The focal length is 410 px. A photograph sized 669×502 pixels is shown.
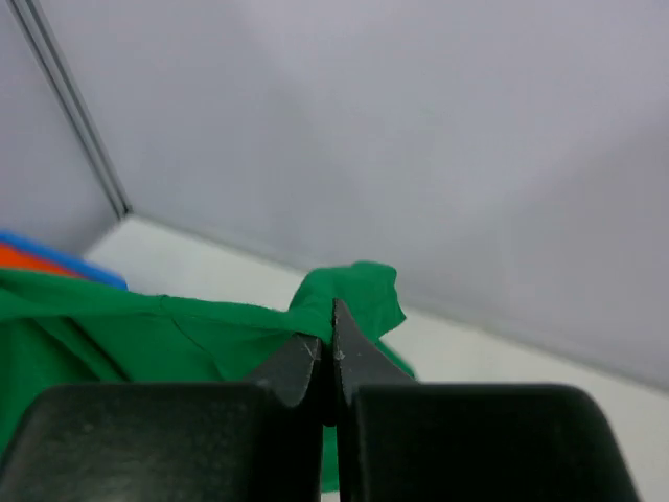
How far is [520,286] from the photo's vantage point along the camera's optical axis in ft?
2.056

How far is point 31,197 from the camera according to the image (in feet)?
2.398

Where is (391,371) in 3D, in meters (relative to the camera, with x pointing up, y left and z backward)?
(-0.025, -0.012, -0.084)

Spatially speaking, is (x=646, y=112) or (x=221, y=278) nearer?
(x=646, y=112)

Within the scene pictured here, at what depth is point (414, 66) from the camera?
1.542ft

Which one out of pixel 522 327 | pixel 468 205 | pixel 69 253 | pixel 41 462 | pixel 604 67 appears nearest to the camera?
pixel 41 462

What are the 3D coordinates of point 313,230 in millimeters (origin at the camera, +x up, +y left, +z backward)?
(38, 34, -724)

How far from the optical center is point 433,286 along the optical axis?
70.0cm

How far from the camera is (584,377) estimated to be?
24.81 inches

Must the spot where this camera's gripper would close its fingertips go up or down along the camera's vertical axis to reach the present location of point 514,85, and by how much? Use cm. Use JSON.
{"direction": "up", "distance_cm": 20.3}

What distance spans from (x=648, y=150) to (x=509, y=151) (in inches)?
5.45

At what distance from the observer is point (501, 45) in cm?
42.2

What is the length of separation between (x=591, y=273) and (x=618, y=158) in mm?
179

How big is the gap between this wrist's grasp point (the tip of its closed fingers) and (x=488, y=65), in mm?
404

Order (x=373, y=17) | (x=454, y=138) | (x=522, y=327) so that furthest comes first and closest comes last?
1. (x=522, y=327)
2. (x=454, y=138)
3. (x=373, y=17)

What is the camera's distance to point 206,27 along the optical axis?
1.763 ft

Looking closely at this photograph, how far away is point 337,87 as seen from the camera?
0.524 meters

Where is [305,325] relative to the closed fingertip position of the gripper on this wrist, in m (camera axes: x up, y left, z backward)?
(0.000, 0.006, 0.032)

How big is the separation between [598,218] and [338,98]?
1.189ft

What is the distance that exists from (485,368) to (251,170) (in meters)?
0.494

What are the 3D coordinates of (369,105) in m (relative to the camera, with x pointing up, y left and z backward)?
(0.188, -0.047, -0.523)

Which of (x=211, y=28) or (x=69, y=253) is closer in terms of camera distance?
(x=211, y=28)

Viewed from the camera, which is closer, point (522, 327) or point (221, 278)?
point (522, 327)

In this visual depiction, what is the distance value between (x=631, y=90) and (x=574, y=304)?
1.058ft

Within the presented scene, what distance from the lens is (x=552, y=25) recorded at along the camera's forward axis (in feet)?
1.294

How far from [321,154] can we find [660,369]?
0.619 meters

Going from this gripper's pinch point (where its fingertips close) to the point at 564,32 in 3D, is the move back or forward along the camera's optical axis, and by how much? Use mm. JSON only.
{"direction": "forward", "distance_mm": 246}
